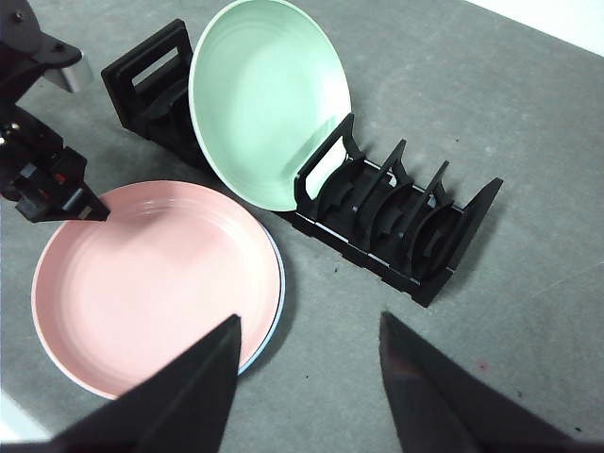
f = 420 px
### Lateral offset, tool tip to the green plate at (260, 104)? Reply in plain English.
The lateral shift required before the jaws line up with the green plate at (260, 104) is 51 mm to the left.

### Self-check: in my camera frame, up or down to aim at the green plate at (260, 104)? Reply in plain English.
Per the wrist feed, pointing the jaws at the green plate at (260, 104) needs a move up.

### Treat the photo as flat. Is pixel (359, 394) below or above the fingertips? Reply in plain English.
In the photo, pixel (359, 394) is below the fingertips.

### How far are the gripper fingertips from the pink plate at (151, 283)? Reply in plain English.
Straight-line range from the fingertips to the pink plate at (151, 283): 317 mm.

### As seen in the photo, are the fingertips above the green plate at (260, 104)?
No.

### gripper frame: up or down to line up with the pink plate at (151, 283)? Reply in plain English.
To aim directly at the pink plate at (151, 283), the end effector must shift, in its own frame, down.

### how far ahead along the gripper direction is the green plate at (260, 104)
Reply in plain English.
Along the gripper's pointing direction, the green plate at (260, 104) lies ahead of the fingertips by 344 mm.

